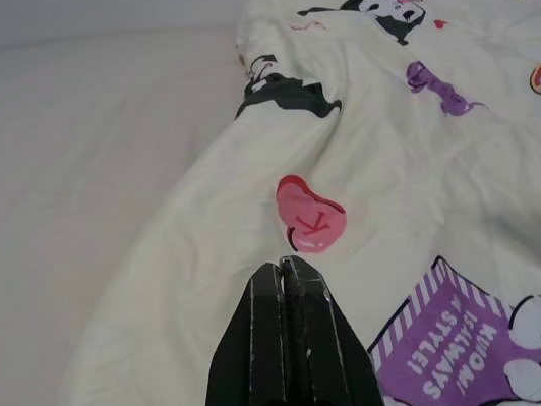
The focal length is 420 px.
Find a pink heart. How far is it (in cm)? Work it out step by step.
Position in the image: (309, 216)
Endpoints: (276, 199), (337, 241)
Size in pixels = √((337 - 276)² + (241 - 199)²) = 74 px
True size ≈ 5.6 cm
Depth = focal length × true size / size in pixels = 420 × 5.6 / 74 = 31.8 cm
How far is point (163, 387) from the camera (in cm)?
23.4
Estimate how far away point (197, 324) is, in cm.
25.4
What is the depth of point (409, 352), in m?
0.247
